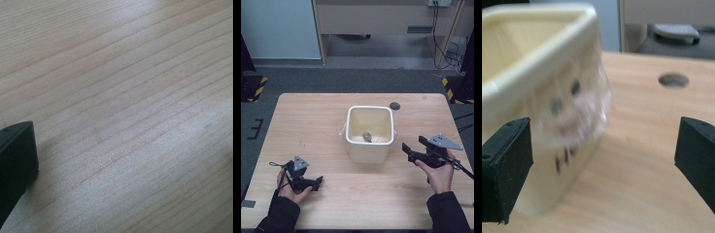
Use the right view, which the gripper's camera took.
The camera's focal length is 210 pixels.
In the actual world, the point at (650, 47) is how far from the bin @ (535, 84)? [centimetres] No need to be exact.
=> ~190 cm
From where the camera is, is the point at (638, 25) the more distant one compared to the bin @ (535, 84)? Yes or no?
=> yes
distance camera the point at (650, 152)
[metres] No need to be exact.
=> ~0.25 m
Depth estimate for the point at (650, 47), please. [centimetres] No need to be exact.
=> ~187 cm
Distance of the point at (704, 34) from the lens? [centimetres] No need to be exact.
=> ~195 cm
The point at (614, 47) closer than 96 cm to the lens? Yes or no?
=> no
